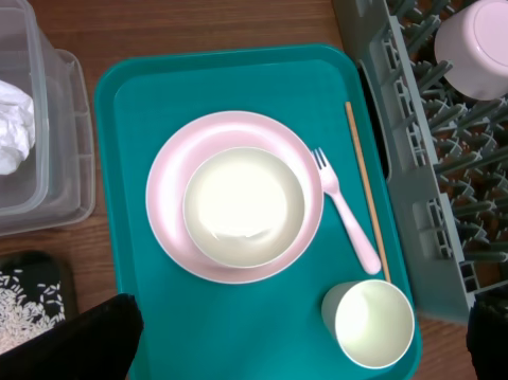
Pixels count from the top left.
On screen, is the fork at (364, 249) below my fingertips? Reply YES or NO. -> NO
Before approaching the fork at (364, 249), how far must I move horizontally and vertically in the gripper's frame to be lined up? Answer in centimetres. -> right 6.8 centimetres and down 16.3 centimetres
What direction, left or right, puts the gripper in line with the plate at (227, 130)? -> left
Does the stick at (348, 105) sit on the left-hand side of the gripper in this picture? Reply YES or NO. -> NO
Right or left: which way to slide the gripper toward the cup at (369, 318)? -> right
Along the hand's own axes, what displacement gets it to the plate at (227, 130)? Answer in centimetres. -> left 8.8 centimetres, down 3.7 centimetres and forward 30.7 centimetres
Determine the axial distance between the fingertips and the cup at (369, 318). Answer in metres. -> 0.196 metres
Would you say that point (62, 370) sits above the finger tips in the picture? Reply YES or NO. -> NO
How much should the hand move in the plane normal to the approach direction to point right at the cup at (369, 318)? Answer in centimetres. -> right 6.8 centimetres and down 20.8 centimetres
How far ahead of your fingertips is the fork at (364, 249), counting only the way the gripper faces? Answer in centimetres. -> 25.8 centimetres
